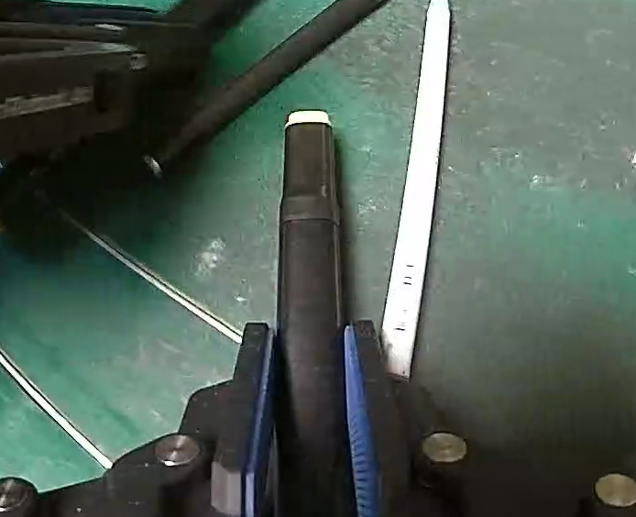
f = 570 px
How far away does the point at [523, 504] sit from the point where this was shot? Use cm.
Approx. 6.8cm.
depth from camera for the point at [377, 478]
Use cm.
Approx. 7.9cm.
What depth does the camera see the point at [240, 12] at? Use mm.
Approx. 199mm.
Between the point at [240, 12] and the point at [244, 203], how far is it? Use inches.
Approx. 3.5in.
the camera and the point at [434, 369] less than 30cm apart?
Yes.
